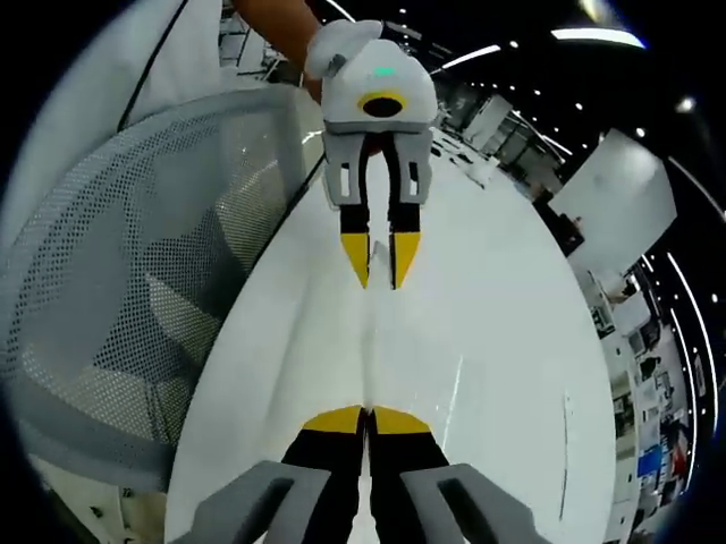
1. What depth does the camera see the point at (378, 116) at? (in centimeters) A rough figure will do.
12 cm or so.
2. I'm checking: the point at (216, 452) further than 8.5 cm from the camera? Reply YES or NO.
YES
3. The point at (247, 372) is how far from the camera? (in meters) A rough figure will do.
Somewhere near 0.17 m.
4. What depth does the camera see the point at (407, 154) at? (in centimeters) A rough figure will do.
Around 16 cm.
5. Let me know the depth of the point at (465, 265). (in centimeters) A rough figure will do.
It's 39 cm away.
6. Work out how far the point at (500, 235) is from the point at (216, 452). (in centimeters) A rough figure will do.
That's roughly 71 cm.
